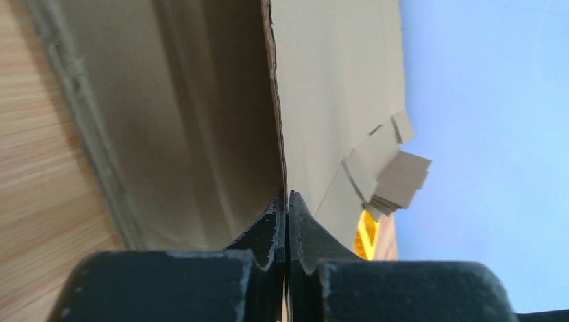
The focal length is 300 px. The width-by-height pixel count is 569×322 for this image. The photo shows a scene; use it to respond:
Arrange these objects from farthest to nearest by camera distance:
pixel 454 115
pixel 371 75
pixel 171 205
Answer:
pixel 454 115
pixel 371 75
pixel 171 205

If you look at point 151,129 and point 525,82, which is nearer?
point 151,129

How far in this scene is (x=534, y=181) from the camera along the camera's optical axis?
20.03 inches

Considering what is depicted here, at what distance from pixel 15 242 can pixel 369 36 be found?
16.31 inches

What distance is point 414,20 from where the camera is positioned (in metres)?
0.533

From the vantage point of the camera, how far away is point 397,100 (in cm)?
51.0

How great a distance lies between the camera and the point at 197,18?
0.177 meters

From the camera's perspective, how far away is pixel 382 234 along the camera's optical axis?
0.551m

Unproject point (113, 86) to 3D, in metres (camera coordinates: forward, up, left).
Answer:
(0.145, 0.036, 0.083)

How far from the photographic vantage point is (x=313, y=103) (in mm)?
285

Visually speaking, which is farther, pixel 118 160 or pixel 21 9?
pixel 118 160

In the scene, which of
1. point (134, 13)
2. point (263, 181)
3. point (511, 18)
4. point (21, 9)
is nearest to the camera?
point (21, 9)

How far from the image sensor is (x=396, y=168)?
1.509 ft

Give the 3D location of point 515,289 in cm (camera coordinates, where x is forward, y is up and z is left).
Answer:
(58.4, -26.2, -46.9)

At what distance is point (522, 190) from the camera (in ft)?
1.713

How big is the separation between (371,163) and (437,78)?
255mm

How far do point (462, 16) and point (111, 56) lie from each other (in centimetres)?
55.5

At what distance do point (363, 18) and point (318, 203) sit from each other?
25.4cm

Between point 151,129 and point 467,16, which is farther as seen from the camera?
point 467,16

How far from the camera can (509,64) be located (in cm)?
47.8

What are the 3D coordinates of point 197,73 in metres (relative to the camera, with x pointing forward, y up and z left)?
(0.180, 0.053, 0.052)

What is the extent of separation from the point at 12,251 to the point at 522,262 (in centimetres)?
74.1

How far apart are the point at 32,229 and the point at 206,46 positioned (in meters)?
0.129
